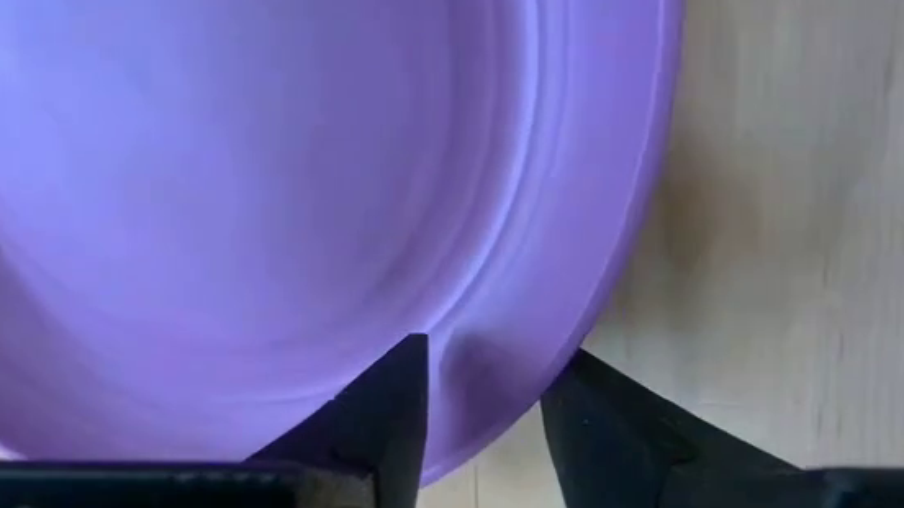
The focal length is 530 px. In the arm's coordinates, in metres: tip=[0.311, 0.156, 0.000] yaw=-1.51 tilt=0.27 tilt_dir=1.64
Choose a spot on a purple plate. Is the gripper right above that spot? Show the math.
Purple plate: at (243, 181)
Spot straight below the gripper: (491, 359)
Error right in the picture ≈ -0.054 m
Error up in the picture ≈ 0.034 m
Picture right, in the arm's axes = (cos(yaw), sin(yaw)) = (cos(-1.51), sin(-1.51)) = (0.061, -0.998)
Picture up, in the arm's axes = (-sin(yaw), cos(yaw)) = (0.998, 0.061)
Move = error right × picture right + error up × picture up = -0.054 × (0.061, -0.998) + 0.034 × (0.998, 0.061) = (0.031, 0.056) m
Target = tip + move = (0.311, 0.156) + (0.031, 0.056) = (0.342, 0.212) m
Length of the move = √(0.031² + 0.056²) = 0.064 m
Lined up (within 0.02 m)? 0.064 ≥ 0.02, so no
